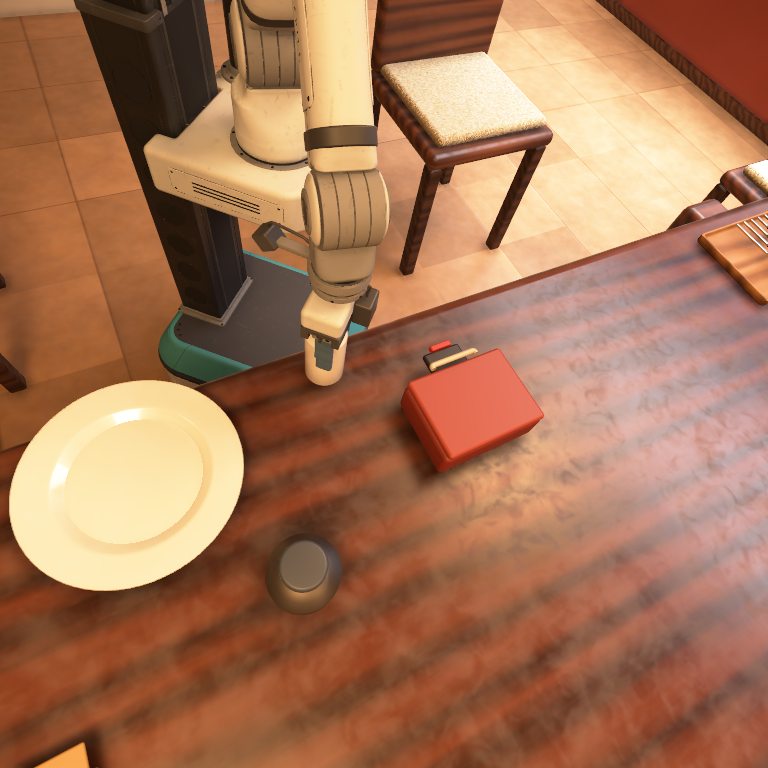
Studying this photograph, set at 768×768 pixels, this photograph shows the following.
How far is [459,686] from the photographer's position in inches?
21.42

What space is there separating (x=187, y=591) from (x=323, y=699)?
0.19 metres

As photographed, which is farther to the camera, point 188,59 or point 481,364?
point 188,59

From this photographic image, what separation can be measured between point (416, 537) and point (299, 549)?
0.17 metres

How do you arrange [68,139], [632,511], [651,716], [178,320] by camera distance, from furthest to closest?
[68,139], [178,320], [632,511], [651,716]

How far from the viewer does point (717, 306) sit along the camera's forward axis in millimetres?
896

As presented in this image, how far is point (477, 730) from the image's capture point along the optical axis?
1.728 feet

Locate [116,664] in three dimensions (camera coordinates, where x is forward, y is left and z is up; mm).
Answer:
(510, 280, -294)

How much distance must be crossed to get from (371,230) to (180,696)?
1.665 ft

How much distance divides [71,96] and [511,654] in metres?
2.59

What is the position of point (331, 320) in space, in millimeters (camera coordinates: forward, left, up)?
(513, 55, 67)

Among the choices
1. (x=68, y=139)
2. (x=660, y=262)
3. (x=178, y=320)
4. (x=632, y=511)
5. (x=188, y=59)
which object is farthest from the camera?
(x=68, y=139)

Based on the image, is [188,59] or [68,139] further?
[68,139]

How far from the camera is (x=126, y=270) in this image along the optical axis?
1667 millimetres

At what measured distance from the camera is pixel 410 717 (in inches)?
20.62

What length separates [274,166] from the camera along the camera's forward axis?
0.83 m

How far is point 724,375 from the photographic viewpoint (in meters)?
0.82

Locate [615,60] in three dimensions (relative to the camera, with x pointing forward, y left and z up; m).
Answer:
(2.873, -1.368, 1.912)

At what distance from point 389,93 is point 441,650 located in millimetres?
1536

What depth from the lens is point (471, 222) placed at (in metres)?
2.03

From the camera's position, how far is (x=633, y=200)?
88.64 inches

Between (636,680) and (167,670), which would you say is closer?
(167,670)

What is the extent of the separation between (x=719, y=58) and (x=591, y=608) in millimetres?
3407
